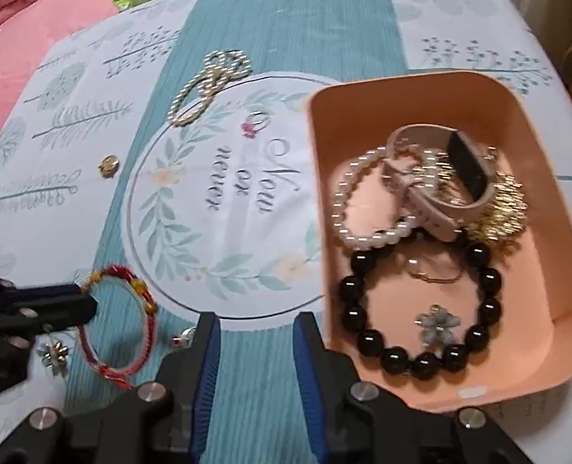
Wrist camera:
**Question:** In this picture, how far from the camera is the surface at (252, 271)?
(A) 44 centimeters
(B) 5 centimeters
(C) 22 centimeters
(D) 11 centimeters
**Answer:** C

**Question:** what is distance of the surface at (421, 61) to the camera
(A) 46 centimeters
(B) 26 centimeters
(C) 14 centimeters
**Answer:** B

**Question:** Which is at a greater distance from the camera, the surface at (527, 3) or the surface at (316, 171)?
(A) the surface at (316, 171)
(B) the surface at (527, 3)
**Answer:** B

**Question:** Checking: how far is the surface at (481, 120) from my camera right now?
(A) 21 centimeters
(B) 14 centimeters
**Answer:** A

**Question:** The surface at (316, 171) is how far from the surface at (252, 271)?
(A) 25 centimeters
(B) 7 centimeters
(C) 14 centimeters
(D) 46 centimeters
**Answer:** B

